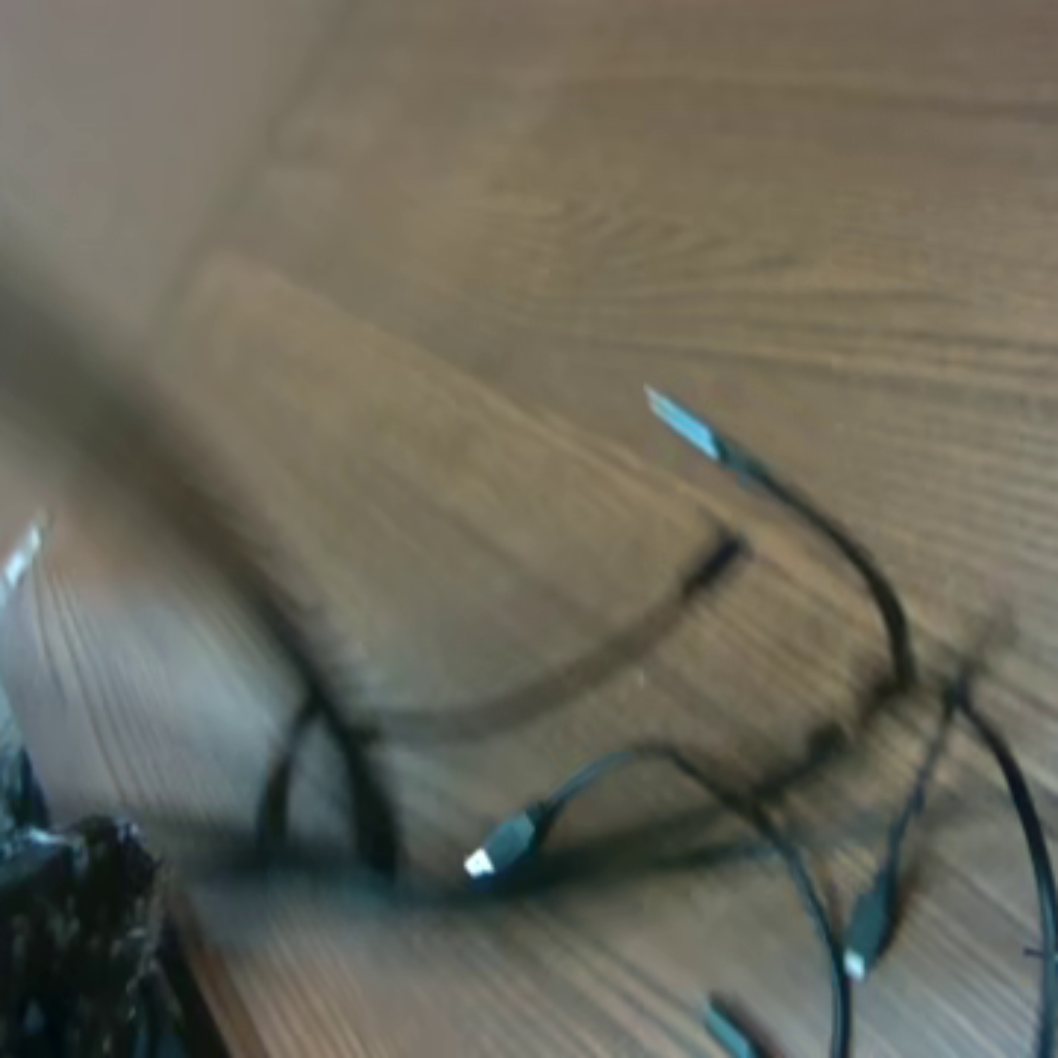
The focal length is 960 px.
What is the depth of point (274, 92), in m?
0.90
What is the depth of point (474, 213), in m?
0.64
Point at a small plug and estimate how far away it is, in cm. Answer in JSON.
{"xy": [874, 909], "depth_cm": 32.0}
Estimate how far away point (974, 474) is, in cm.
35.6
